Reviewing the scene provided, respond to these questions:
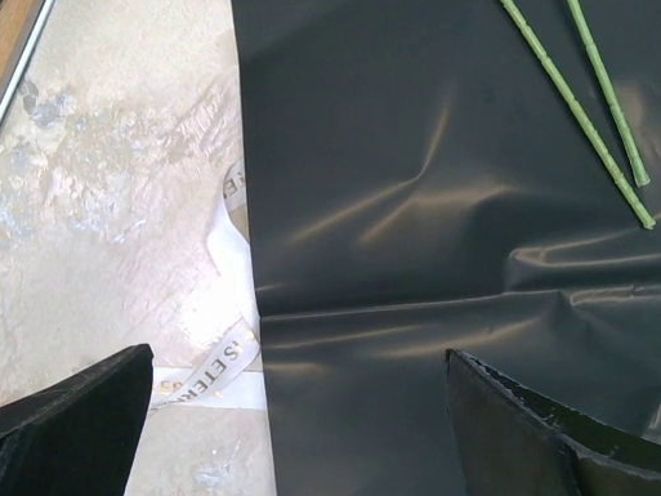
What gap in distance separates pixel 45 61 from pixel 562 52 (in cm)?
32.6

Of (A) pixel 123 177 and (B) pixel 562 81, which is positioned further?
(A) pixel 123 177

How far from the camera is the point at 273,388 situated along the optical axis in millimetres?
320

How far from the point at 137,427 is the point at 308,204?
202 mm

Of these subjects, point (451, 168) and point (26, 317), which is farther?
point (26, 317)

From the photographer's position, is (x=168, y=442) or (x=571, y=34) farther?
(x=168, y=442)

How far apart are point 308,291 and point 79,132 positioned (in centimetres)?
18.3

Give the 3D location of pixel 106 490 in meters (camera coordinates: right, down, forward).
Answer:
(-0.052, 0.056, 0.112)

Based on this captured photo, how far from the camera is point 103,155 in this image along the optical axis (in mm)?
328

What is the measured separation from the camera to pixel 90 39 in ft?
1.073

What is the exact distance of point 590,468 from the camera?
69 mm

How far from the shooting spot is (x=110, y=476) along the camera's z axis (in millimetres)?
114

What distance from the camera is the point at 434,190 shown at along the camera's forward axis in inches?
12.31

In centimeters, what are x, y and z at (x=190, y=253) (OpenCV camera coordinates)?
(-9.1, 0.4, 32.6)

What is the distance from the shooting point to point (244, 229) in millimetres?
321

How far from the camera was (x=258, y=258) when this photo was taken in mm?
317

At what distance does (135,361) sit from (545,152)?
0.269 m

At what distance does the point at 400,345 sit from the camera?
1.035 feet

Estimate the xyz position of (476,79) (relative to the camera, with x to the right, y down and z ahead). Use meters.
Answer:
(0.088, -0.102, 0.310)

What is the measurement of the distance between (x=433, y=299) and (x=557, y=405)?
21.6 centimetres

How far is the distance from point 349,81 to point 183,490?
0.290 meters
